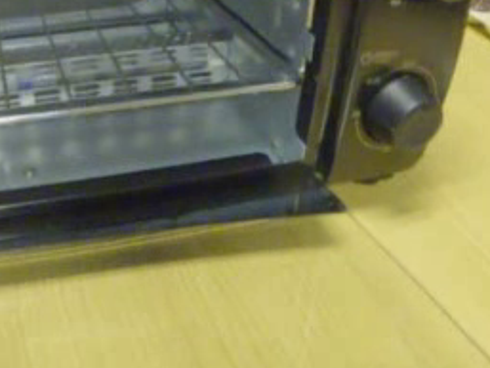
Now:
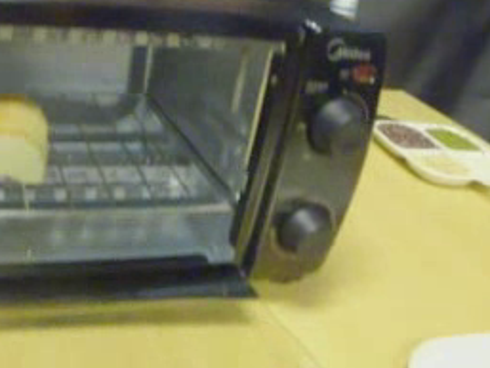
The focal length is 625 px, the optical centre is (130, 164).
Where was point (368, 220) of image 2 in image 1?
[461, 97]
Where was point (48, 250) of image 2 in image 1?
[62, 169]
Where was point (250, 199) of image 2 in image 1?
[322, 71]
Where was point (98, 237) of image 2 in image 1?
[123, 144]
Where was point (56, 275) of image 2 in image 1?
[67, 201]
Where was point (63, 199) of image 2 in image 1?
[71, 98]
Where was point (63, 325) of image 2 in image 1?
[88, 267]
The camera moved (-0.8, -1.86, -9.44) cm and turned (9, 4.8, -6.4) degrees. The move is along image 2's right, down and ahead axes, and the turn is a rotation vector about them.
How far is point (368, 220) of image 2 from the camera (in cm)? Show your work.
Same point in image 1: (461, 97)
Lens distortion: too large to triangulate
Depth ≈ 48.5 cm
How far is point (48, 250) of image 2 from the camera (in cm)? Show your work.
Same point in image 1: (62, 169)
Lens distortion: too large to triangulate
Depth ≈ 34.0 cm
